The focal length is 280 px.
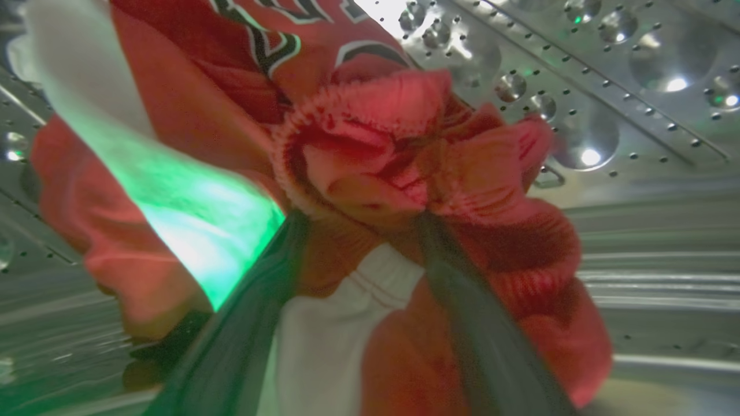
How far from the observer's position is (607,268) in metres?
0.258
